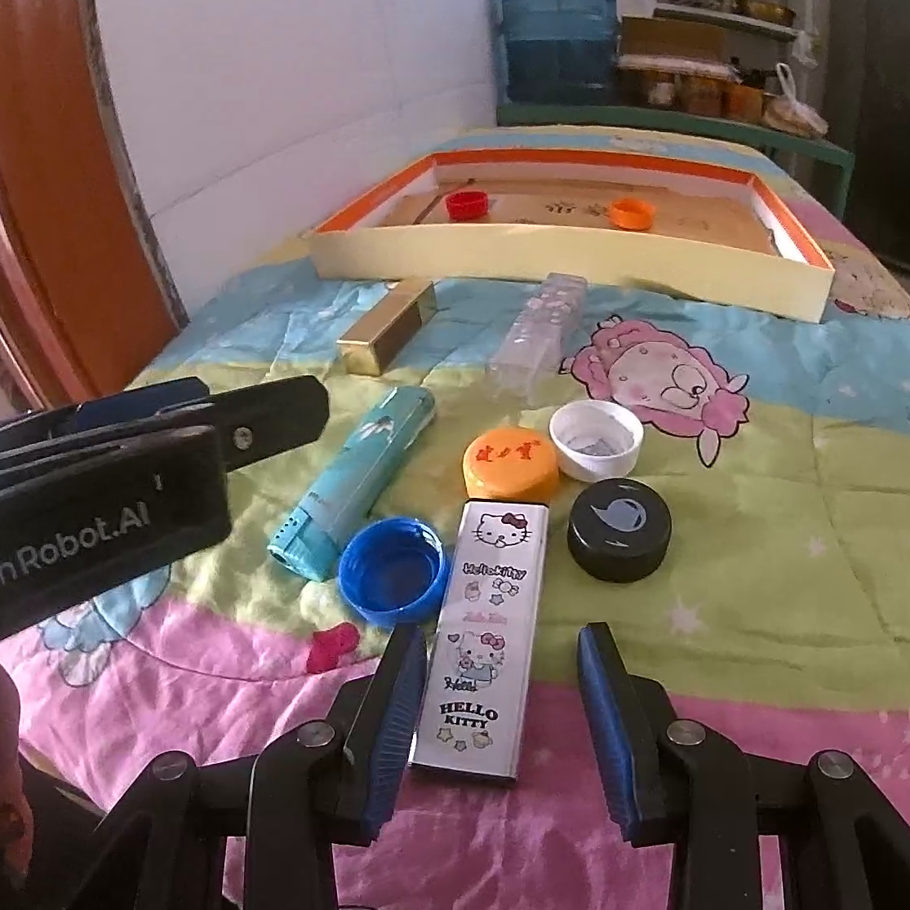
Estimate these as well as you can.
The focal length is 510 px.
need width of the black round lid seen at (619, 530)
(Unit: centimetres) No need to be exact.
3 cm
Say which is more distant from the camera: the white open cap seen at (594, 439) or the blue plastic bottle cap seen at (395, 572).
the white open cap
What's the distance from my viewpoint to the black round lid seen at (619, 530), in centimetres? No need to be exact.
14 cm
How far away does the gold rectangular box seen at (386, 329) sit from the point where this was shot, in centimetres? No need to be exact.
21 cm
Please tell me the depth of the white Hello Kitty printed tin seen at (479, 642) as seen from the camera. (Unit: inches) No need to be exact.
5 in
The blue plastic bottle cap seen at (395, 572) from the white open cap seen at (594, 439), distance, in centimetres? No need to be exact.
8 cm
